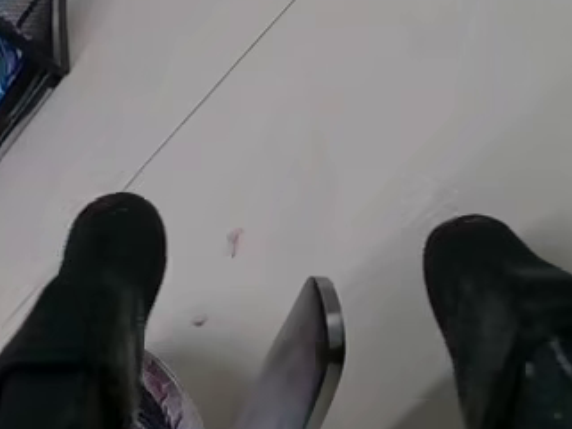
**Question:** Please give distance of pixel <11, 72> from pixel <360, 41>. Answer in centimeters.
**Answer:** 27.8 centimeters

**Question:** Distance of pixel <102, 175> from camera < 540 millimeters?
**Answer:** yes

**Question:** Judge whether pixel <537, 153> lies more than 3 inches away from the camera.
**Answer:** yes

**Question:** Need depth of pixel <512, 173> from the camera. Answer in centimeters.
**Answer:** 12.7 centimeters

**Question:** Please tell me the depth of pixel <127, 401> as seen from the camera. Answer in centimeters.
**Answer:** 8.1 centimeters

